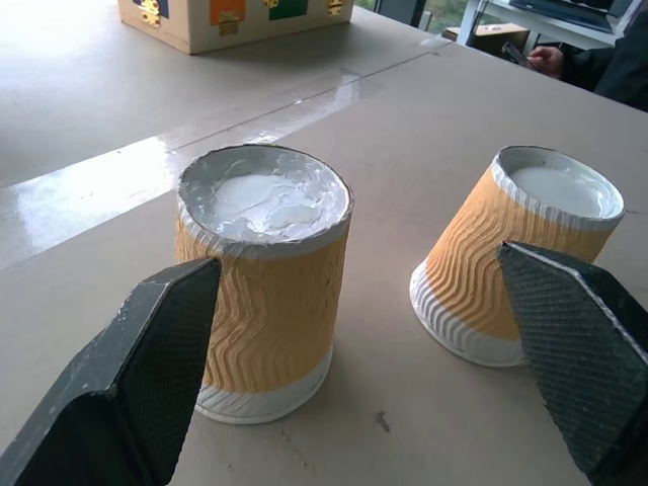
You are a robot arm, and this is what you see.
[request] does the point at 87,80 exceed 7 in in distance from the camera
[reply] yep
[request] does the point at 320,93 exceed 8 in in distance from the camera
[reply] yep
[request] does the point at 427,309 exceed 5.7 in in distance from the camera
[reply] yep
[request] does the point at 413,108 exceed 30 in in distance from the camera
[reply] nope
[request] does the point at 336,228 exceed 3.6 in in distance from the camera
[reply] yep
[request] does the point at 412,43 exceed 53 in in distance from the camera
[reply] nope
